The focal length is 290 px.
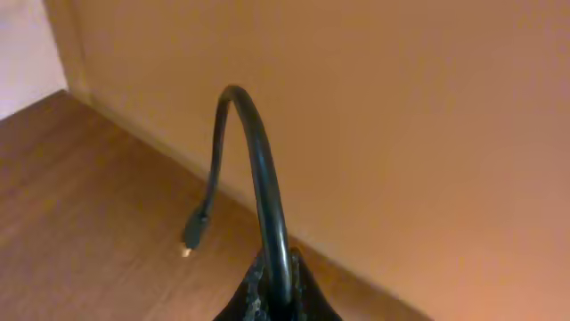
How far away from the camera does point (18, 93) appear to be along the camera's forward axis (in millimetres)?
398

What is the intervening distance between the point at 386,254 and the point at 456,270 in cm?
8.4

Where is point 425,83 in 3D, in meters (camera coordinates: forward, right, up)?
(0.239, 0.118, 0.063)

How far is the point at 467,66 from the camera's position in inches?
8.60

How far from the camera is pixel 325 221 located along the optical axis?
1.334 feet

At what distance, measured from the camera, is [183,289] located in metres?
0.361

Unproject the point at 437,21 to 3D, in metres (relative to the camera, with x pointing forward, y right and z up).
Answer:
(0.209, 0.113, 0.100)

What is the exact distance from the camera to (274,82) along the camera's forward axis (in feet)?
0.981

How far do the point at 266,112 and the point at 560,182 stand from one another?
0.907ft

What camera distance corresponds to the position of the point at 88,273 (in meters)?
0.335

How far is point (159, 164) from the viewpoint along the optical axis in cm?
45.0

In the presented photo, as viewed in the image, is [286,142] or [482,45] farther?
[286,142]

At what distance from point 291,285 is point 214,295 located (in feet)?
1.136

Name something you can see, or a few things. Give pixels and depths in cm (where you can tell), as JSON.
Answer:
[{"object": "orange-lit wall", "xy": [401, 107], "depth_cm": 26.0}, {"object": "black cable", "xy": [259, 169]}]

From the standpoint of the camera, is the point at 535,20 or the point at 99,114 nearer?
the point at 535,20

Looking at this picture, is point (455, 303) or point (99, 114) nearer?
point (455, 303)

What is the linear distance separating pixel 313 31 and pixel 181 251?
316mm

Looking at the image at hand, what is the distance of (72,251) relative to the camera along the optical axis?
13.49 inches
